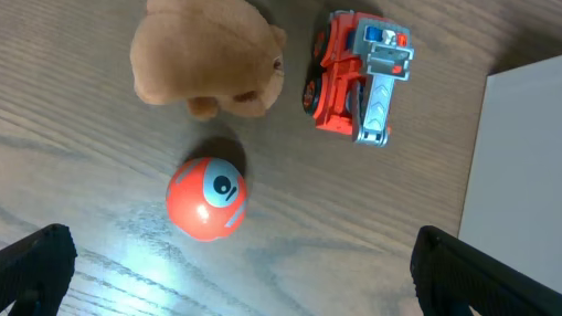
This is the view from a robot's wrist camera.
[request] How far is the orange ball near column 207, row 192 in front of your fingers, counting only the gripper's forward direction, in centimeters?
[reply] 11.8
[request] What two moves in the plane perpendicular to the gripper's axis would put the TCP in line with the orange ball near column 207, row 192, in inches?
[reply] left by 0.8, then down by 3.0
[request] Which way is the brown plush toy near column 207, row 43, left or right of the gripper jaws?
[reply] left
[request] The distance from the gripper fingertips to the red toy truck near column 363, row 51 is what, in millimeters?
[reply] 181
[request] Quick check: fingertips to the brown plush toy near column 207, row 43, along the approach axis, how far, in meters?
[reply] 0.140
